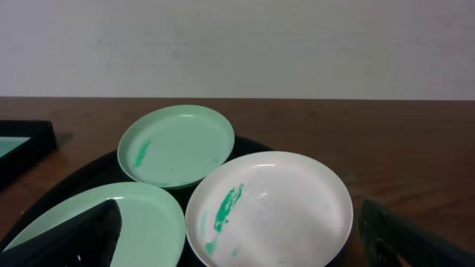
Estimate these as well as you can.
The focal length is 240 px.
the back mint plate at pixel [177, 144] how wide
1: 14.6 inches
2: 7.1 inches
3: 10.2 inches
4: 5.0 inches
2

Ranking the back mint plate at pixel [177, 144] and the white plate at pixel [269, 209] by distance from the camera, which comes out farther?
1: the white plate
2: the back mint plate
2

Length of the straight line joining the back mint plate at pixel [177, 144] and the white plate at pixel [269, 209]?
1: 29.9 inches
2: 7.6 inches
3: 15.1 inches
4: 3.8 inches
2

